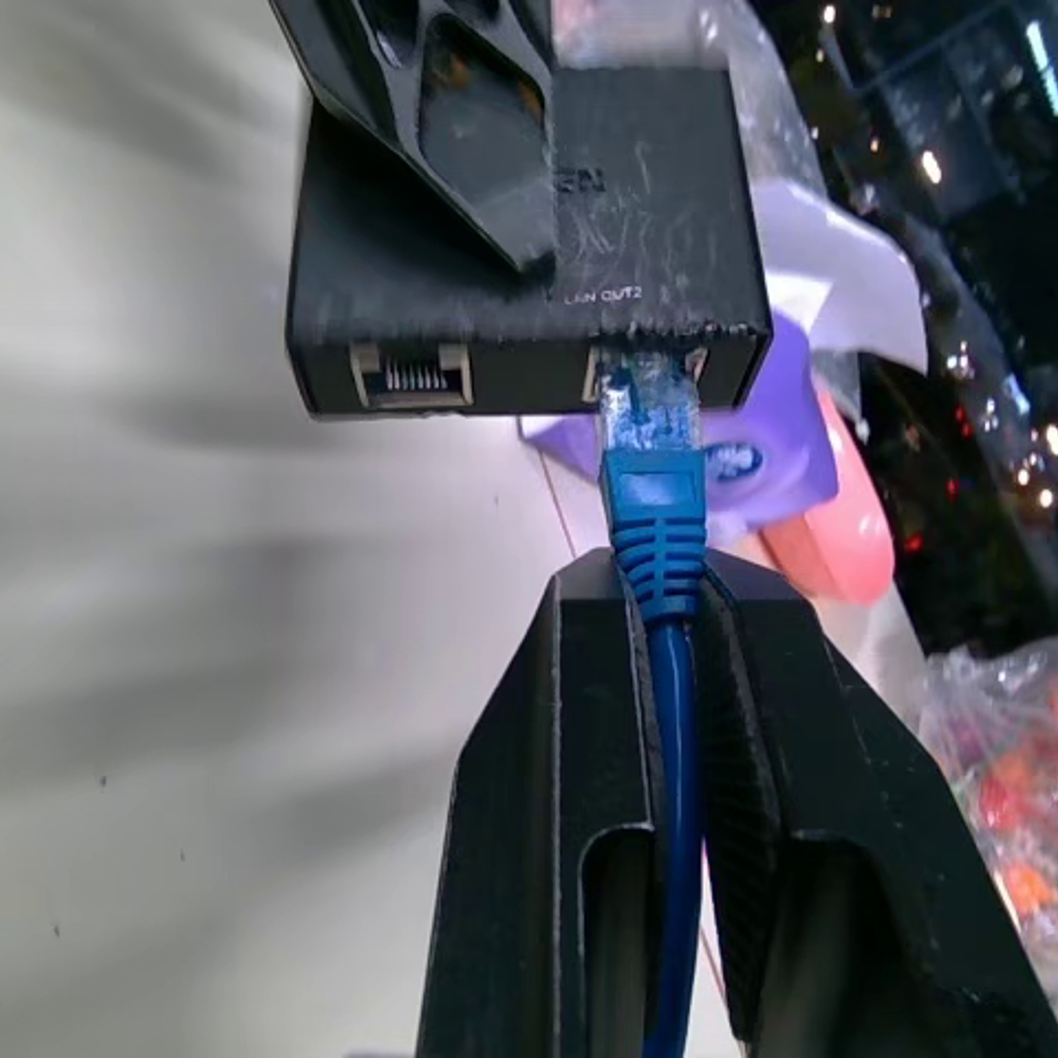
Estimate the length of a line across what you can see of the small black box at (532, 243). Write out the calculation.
Actual size ≈ 5.7 cm
Opposite edges: (295, 252), (755, 235)
Size in pixels = √((755 - 295)² + (252 - 235)²) = 460 px
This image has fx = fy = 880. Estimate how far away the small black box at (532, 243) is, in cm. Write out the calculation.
Depth = focal length × actual size / size in pixels = 880 × 5.7 / 460 = 10.9 cm
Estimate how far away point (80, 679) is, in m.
0.150
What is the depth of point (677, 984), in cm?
7.5
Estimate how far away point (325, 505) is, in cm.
22.4
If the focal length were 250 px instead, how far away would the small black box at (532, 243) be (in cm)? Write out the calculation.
Depth = focal length × actual size / size in pixels = 250 × 5.7 / 460 = 3.1 cm
